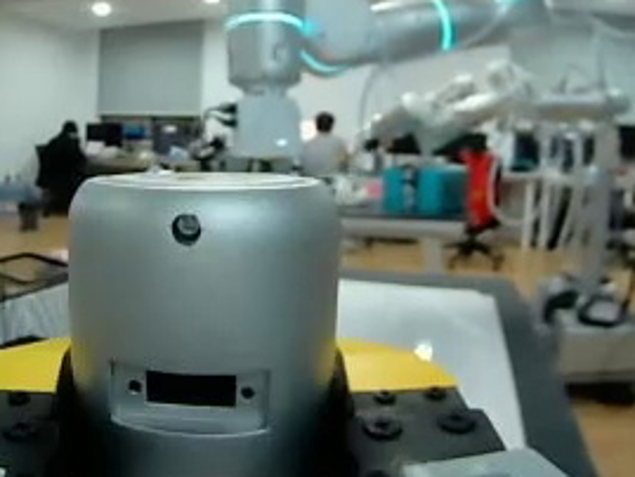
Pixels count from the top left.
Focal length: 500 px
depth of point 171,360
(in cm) 7.6 cm
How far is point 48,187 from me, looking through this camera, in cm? 520.5 cm
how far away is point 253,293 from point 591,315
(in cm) 218.8 cm
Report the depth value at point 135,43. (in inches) 212.7 in
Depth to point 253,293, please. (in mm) 77 mm
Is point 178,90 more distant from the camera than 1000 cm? no
